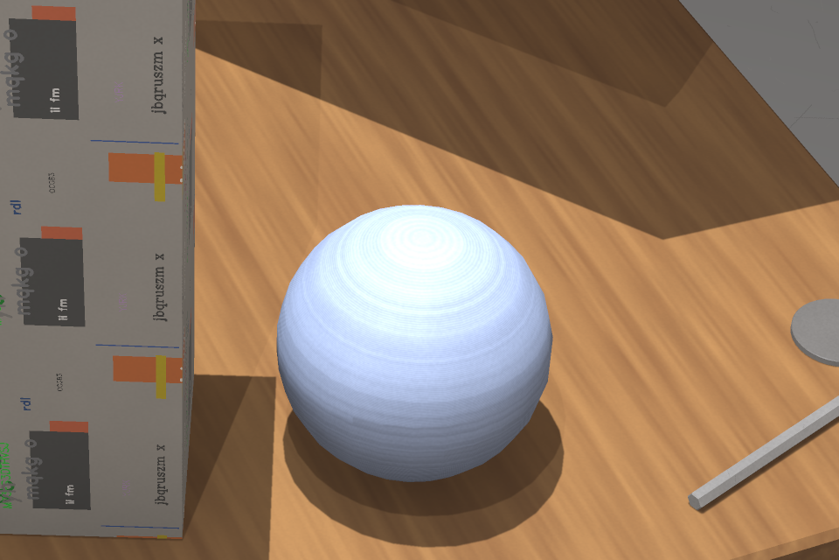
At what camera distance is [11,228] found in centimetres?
60.0

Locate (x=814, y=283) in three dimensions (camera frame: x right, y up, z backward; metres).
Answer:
(0.106, -0.001, -0.749)

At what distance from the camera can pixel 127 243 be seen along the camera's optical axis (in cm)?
60.3

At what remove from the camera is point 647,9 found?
33.15 inches

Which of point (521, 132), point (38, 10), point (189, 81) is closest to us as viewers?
point (38, 10)

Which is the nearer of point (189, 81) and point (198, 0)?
point (189, 81)

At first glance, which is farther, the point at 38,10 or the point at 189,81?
the point at 189,81

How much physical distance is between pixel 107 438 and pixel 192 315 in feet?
0.17

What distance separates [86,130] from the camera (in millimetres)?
583

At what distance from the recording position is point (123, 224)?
600 millimetres

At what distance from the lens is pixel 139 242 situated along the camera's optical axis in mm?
603

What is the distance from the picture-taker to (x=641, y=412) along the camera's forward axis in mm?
707

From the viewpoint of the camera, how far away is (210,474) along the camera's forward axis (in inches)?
26.83

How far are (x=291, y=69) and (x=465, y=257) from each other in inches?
6.95

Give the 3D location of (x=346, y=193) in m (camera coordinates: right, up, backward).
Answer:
(-0.020, 0.024, -0.767)

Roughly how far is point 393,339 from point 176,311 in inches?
2.11

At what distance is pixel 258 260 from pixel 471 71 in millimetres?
107

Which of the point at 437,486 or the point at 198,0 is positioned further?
the point at 198,0

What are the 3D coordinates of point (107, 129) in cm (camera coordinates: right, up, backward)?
(-6.5, 3.1, -58.3)

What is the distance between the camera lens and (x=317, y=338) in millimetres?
648

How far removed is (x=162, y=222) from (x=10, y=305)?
4.2 centimetres

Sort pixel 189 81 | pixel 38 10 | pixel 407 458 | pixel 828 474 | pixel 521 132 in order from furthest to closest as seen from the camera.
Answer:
pixel 521 132
pixel 828 474
pixel 407 458
pixel 189 81
pixel 38 10

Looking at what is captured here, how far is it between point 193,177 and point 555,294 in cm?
12.6
